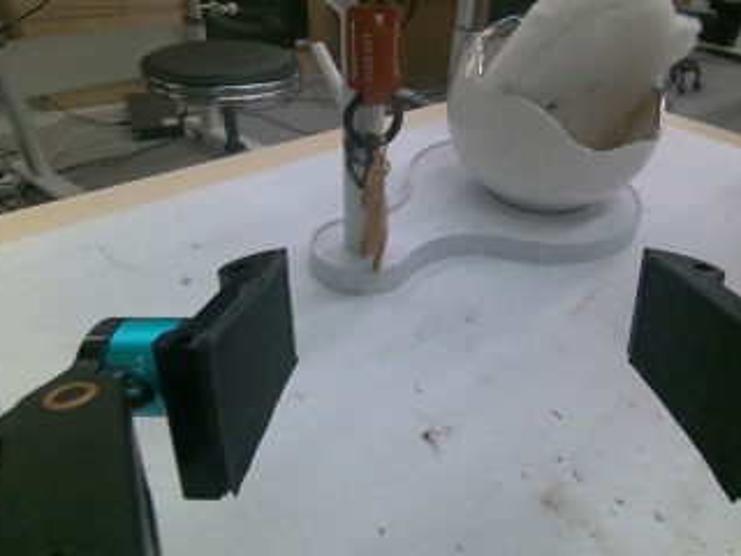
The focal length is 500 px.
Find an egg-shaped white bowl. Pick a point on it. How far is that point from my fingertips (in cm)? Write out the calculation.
Where the fingertips would meet: at (462, 311), depth: about 11.4 cm
Egg-shaped white bowl: at (547, 174), depth: about 29.3 cm
Forward = object depth - fingertip depth = 29.3 - 11.4 = 17.9 cm
Right of the fingertips: about 6.5 cm
Down from the fingertips: about -6.8 cm
Straight-line distance = sqrt(forward^2 + right^2 + down^2) = sqrt(17.9^2 + 6.5^2 + (-6.8)^2) = 20.2 cm
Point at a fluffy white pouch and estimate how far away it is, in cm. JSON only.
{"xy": [587, 54], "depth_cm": 26.1}
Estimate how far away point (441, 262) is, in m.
0.30
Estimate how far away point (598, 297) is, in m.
0.28
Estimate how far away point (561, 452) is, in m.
0.20
